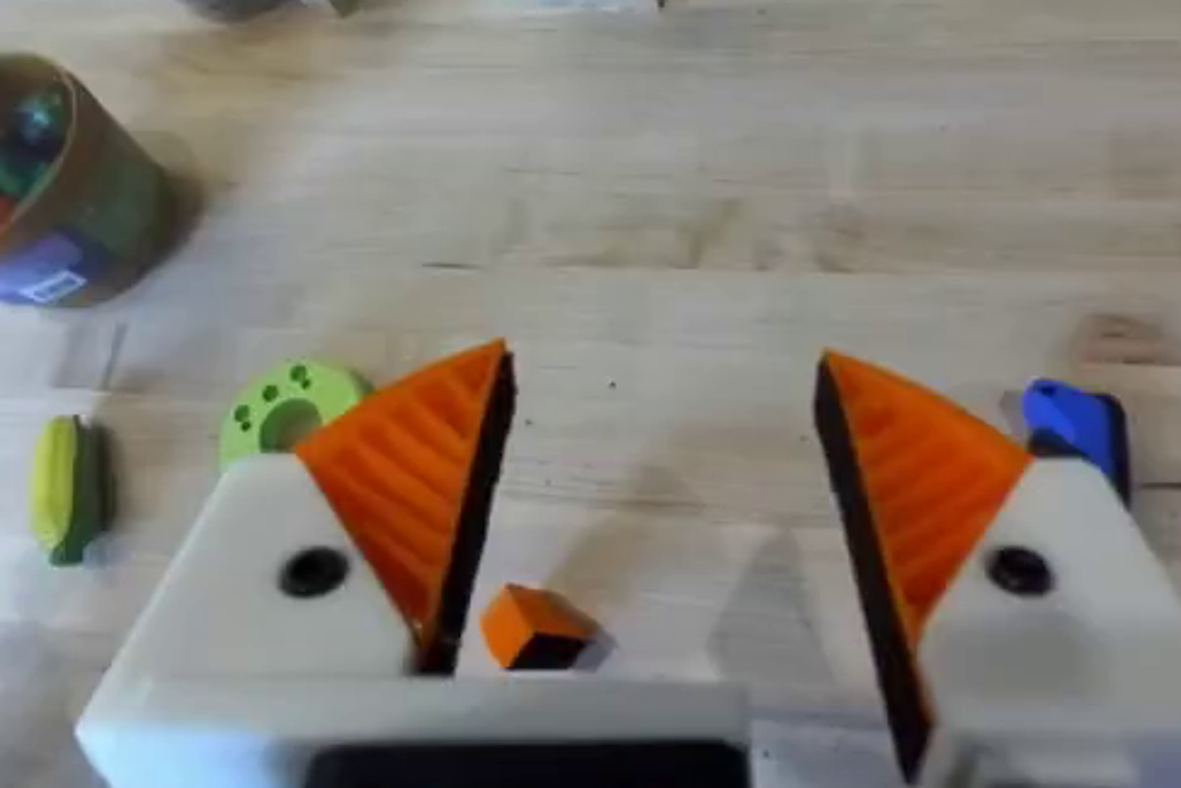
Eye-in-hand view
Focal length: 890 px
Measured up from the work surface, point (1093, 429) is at 0.035 m.
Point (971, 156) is 0.000 m above the work surface.
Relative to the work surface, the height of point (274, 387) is 0.016 m.
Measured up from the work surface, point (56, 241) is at 0.072 m.
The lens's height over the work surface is 0.439 m.
